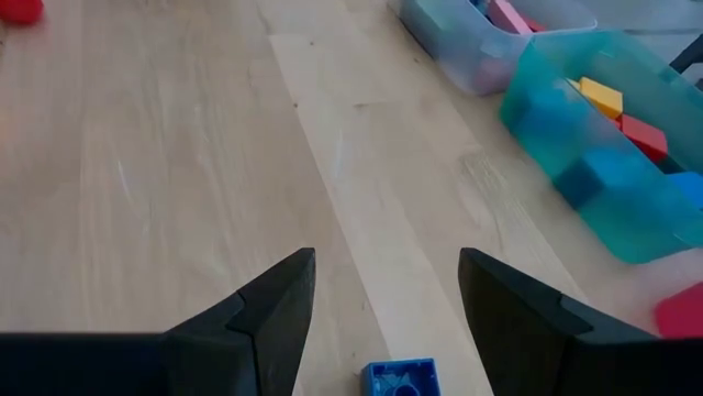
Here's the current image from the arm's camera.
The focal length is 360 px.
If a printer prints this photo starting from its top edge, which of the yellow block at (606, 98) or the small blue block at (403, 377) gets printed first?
The yellow block.
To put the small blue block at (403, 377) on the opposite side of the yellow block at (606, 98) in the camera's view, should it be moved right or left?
Right.
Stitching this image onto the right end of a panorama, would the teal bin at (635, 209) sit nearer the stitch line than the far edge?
No.
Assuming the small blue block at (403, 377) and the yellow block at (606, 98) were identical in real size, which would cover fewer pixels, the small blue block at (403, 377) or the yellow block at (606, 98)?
The yellow block.
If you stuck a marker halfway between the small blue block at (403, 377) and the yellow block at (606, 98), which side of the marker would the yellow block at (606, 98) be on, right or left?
Right.
